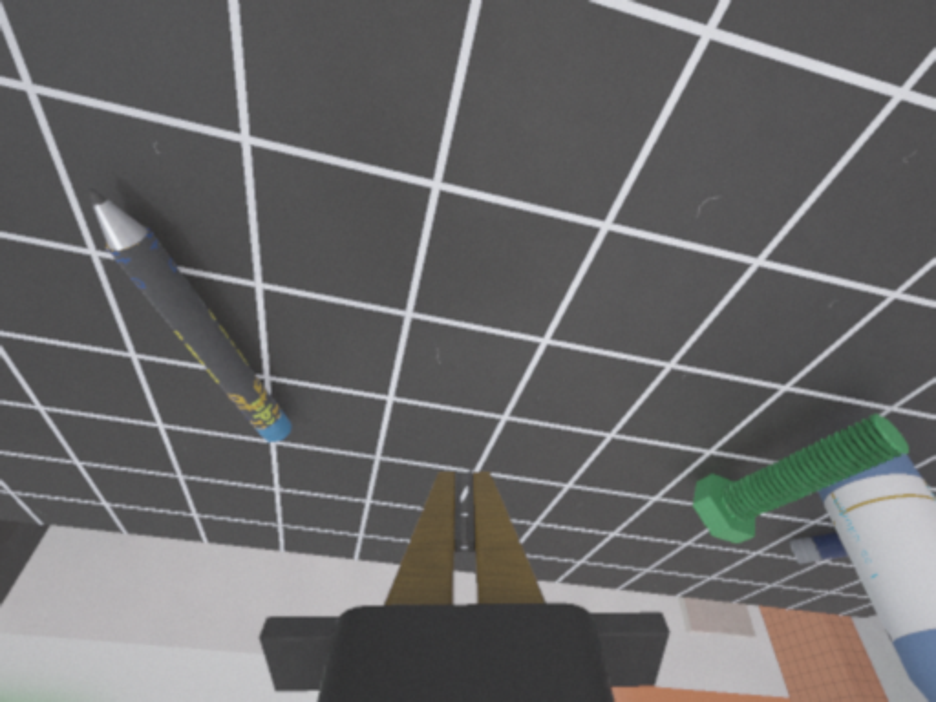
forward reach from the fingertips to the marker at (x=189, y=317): 2.7 cm
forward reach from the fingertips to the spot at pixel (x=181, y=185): 2.2 cm
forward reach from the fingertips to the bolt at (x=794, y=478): 4.3 cm
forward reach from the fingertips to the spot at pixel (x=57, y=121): 1.6 cm
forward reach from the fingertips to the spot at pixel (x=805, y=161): 1.1 cm
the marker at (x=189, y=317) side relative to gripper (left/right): left
